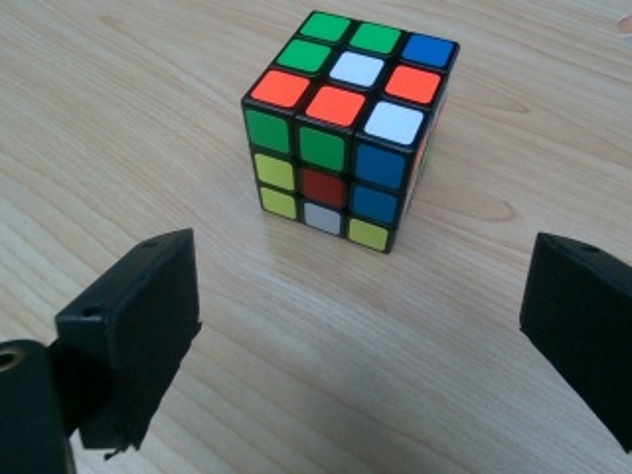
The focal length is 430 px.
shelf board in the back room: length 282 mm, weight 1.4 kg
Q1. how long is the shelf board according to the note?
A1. the shelf board is 282 mm long.

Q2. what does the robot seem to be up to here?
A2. reaching to grasp the puzzle toy

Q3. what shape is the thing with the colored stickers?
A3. it's a cube.

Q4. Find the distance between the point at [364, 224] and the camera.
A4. Roughly 15.3 centimetres

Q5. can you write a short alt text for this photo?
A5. a colorful puzzle toy sits on a light wood-grain surface in front of an open black gripper.

